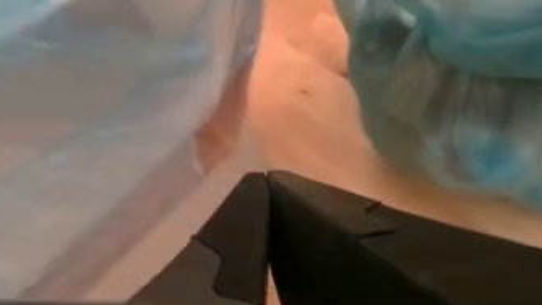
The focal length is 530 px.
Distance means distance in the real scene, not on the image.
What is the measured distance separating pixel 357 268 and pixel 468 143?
0.820 ft

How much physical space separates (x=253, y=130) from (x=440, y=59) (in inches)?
7.59

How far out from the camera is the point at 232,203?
9.0 cm

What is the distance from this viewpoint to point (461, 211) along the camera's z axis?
0.37m

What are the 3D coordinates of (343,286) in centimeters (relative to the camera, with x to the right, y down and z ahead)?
(0.8, 1.6, 6.5)

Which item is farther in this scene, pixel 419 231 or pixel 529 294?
pixel 419 231

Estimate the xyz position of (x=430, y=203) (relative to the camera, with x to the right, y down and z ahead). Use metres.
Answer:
(0.109, 0.034, 0.381)

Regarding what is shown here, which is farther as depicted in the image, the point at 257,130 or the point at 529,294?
the point at 257,130

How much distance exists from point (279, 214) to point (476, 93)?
22.9cm

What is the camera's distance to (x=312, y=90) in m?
0.44

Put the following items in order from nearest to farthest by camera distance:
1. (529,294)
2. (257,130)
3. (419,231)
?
(529,294)
(419,231)
(257,130)

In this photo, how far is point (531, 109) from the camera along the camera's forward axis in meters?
0.29

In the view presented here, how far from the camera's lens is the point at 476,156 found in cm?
30.4

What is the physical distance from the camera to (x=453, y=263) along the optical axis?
0.06 meters

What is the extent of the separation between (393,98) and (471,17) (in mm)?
64

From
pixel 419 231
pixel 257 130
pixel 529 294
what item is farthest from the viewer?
pixel 257 130

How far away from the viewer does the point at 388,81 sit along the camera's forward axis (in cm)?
30.1

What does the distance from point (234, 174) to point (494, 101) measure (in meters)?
0.21

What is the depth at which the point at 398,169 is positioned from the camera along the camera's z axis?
0.40 m

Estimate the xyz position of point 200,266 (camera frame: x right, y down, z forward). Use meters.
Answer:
(-0.009, 0.015, 0.069)

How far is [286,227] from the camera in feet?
0.27
